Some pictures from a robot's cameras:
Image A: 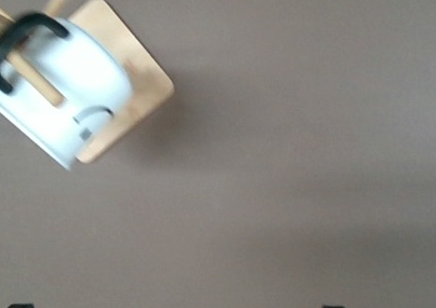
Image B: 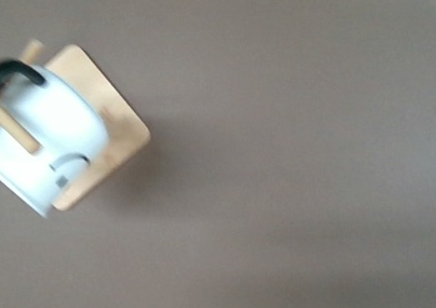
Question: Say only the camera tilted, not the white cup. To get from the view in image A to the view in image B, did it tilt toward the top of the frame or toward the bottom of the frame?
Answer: toward the top of the frame

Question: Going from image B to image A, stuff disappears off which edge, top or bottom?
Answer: top

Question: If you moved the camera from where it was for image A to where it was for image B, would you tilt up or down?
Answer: up

